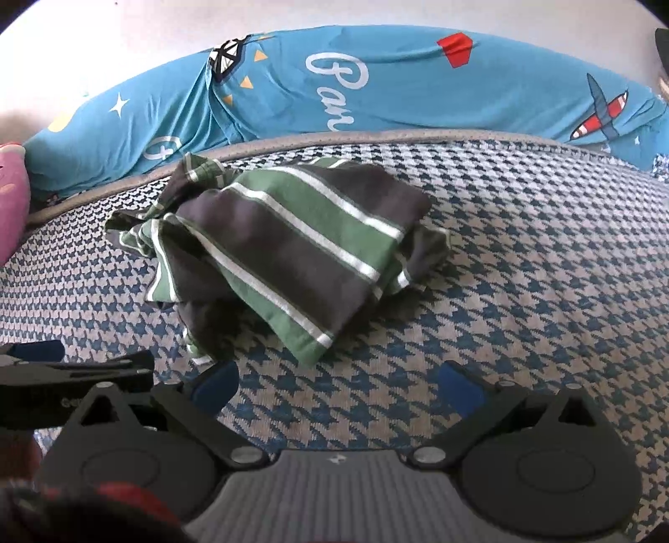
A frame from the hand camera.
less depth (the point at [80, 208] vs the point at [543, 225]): point at [543, 225]
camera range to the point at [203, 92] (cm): 36
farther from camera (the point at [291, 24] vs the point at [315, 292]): point at [291, 24]
